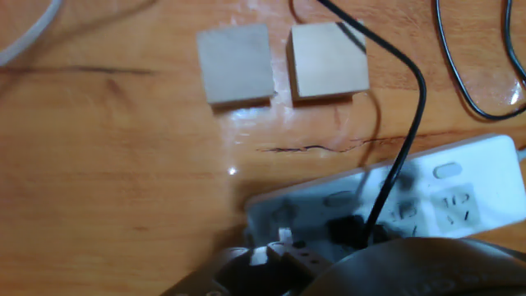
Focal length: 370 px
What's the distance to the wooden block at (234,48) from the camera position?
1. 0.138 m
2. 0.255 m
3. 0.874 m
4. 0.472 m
2
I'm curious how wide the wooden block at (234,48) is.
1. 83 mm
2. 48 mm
2
